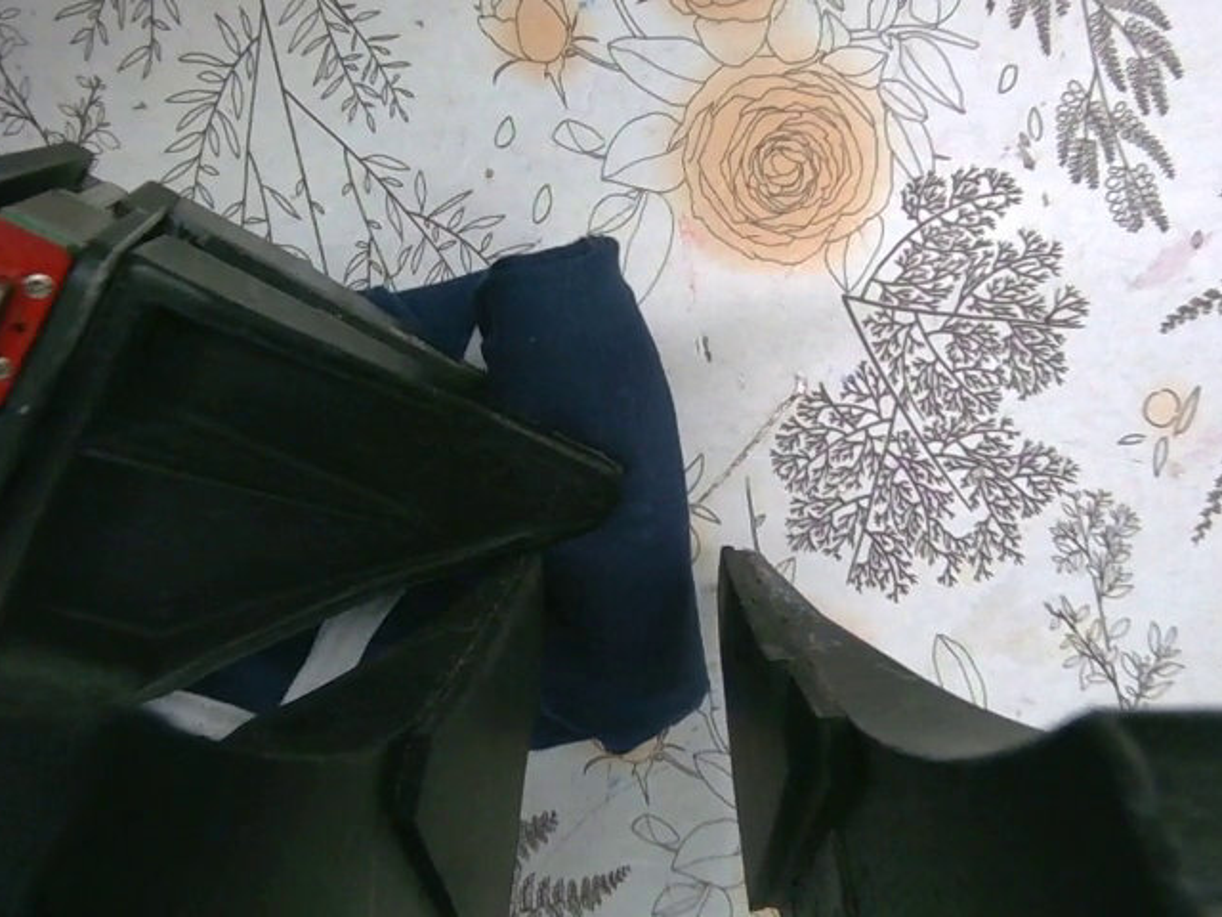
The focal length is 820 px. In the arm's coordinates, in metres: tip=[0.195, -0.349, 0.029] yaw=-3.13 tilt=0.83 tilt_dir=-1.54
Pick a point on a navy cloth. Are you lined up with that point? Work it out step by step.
Navy cloth: at (571, 354)
Spot straight below the gripper: (639, 570)
Offset right in the image ≈ -0.011 m
Offset up in the image ≈ 0.038 m
Image right, in the arm's axes = (cos(yaw), sin(yaw)) = (cos(-3.13), sin(-3.13)) = (-1.000, -0.012)
Image up, in the arm's axes = (-sin(yaw), cos(yaw)) = (0.012, -1.000)
Move = offset right * image right + offset up * image up = -0.011 * (-1.000, -0.012) + 0.038 * (0.012, -1.000) = (0.011, -0.038) m
Goal = tip + move = (0.195, -0.349) + (0.011, -0.038) = (0.206, -0.387) m
Distance to move = sqrt(0.011^2 + (-0.038)^2) = 0.040 m
Lined up (within 0.02 m)? 0.040 >= 0.02, so no
